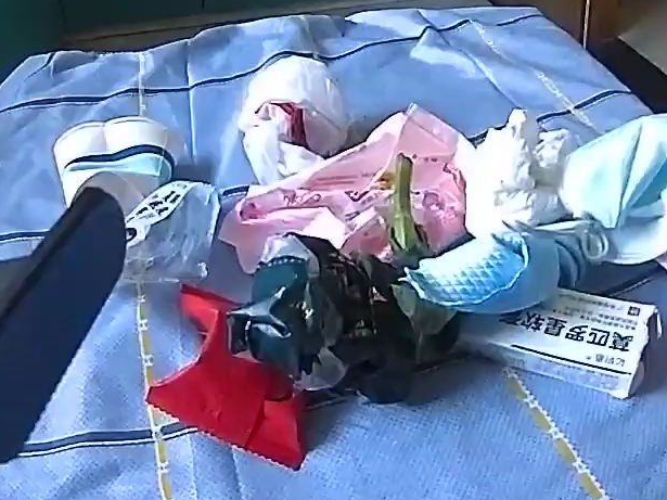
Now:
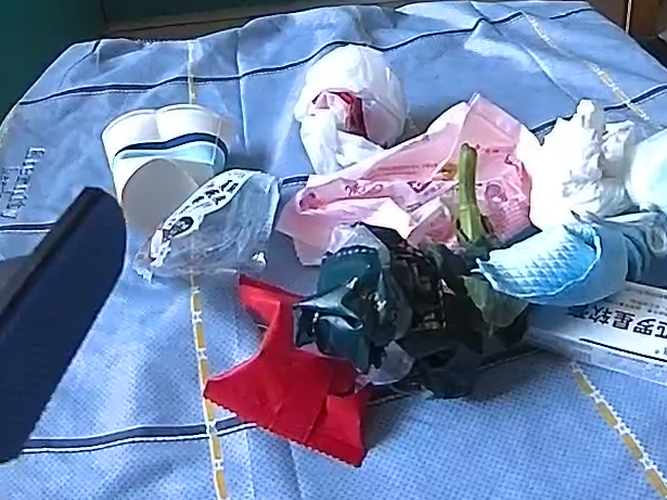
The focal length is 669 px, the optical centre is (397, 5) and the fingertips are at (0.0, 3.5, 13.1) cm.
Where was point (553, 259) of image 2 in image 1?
[481, 268]
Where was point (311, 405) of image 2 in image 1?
[250, 410]
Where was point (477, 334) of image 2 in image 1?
[408, 341]
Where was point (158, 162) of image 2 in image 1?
[105, 174]
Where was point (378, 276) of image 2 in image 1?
[305, 285]
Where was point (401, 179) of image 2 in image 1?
[339, 188]
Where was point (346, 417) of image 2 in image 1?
[283, 421]
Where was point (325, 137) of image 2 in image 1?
[267, 147]
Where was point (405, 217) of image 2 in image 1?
[340, 226]
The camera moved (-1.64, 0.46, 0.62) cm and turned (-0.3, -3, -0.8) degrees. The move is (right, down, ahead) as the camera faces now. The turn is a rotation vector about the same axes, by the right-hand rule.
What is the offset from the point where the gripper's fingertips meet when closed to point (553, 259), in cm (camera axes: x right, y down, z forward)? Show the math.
In image 1: (481, 268)
Lens distortion: too large to triangulate
Depth ≈ 24.9 cm
Right of the camera ≈ 6.3 cm
Down from the camera ≈ 10.2 cm
From the fingertips = (right, down, depth) − fingertips = (6.3, 10.2, 24.9) − (0.0, 3.5, 13.1) = (6.3, 6.7, 11.8) cm
Between the fingers? no
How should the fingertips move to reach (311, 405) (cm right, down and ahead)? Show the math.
In image 1: (250, 410)
Lens distortion: too large to triangulate
Depth ≈ 22.9 cm
Right of the camera ≈ -3.4 cm
Down from the camera ≈ 15.8 cm
From the fingertips = (right, down, depth) − fingertips = (-3.4, 15.8, 22.9) − (0.0, 3.5, 13.1) = (-3.4, 12.3, 9.8) cm
Between the fingers? no
